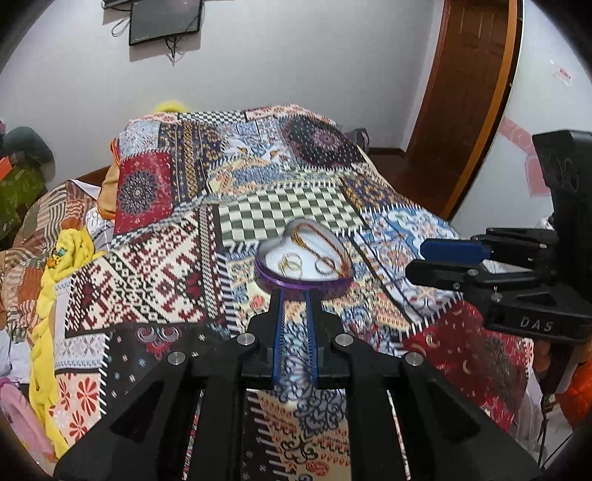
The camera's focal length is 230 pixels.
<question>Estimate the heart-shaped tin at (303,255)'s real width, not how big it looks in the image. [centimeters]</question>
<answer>Looks like 9.9 cm.</answer>
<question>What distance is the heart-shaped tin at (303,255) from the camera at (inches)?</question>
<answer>Around 9.6 in.</answer>
